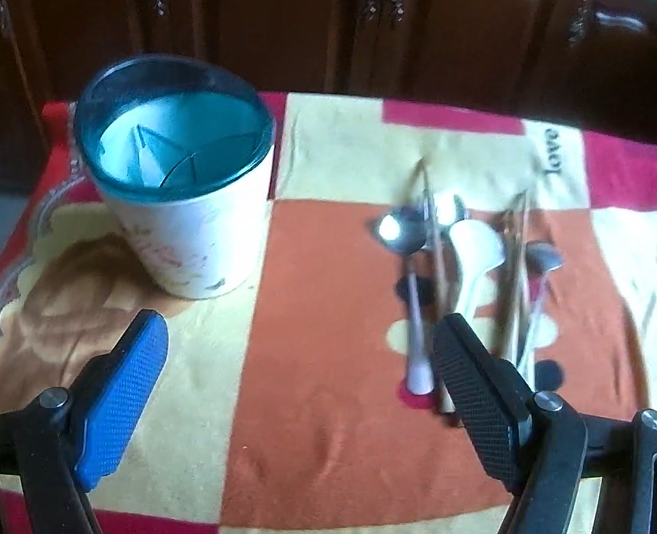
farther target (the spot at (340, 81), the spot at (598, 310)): the spot at (340, 81)
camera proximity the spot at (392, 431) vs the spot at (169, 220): the spot at (169, 220)
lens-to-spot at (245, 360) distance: 10.5 in
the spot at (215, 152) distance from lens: 9.8 in
